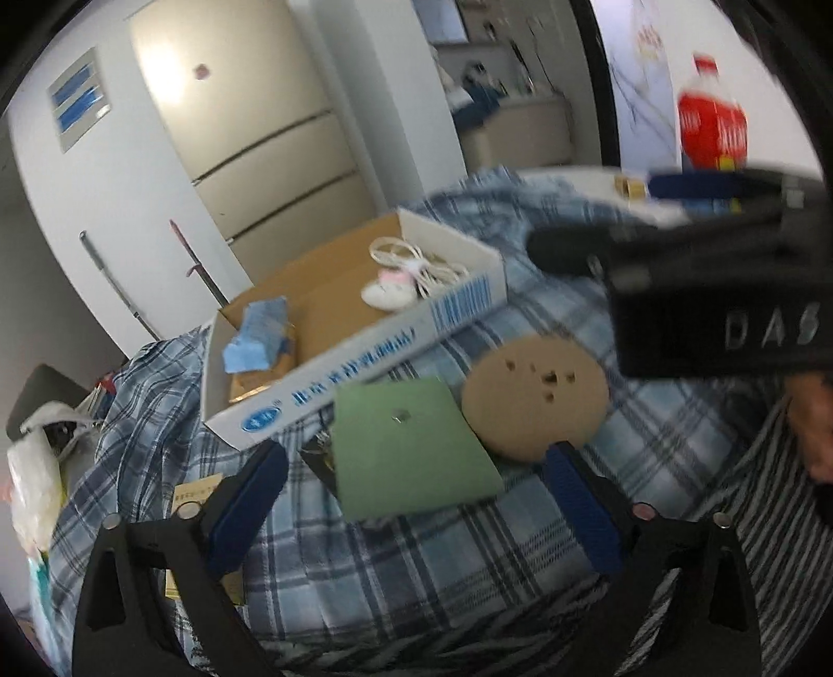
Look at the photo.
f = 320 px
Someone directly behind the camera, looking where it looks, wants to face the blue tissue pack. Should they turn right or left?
left

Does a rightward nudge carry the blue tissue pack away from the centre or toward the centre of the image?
toward the centre

